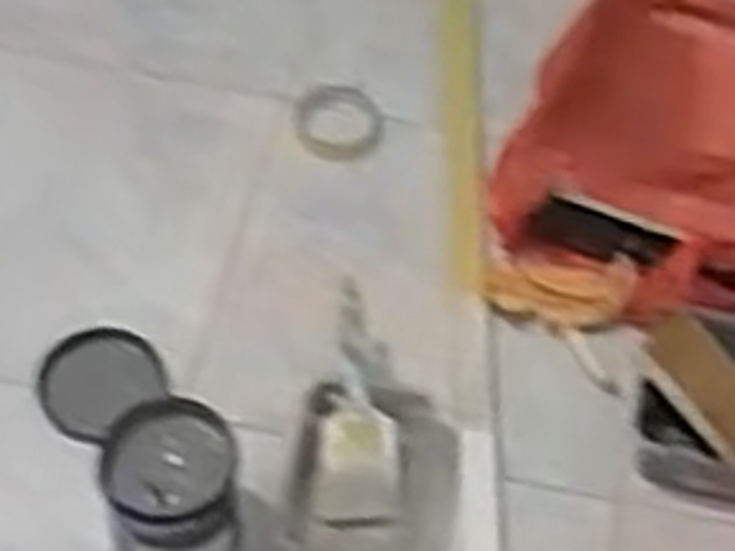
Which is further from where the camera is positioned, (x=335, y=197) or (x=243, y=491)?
(x=335, y=197)

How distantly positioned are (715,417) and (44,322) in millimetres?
618

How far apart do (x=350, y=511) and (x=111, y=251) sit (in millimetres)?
359

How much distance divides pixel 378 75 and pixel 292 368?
408 millimetres

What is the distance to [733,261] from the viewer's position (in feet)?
4.892

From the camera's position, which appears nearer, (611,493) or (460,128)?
(611,493)

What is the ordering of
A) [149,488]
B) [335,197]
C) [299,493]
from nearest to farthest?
[149,488], [299,493], [335,197]

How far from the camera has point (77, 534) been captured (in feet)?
4.537

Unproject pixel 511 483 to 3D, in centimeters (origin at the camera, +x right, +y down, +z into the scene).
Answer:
(12.6, 18.2, 142.2)

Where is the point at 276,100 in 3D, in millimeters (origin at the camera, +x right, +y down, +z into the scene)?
(-95, -183, 1710)

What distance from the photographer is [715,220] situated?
5.061 ft

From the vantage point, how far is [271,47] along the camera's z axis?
1.751 meters

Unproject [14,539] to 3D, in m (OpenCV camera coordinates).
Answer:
(-0.297, 0.222, 1.382)

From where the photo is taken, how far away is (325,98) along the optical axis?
170.4cm

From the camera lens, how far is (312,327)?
147.4 cm

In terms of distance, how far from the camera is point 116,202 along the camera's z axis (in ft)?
5.206

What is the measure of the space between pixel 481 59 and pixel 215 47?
28.4cm

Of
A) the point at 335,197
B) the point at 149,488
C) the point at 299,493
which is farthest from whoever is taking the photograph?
the point at 335,197

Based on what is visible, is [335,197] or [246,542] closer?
[246,542]

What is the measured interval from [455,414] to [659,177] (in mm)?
372

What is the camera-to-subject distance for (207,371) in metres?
1.470

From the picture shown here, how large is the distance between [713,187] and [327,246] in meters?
0.392

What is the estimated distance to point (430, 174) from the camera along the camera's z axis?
1634 millimetres
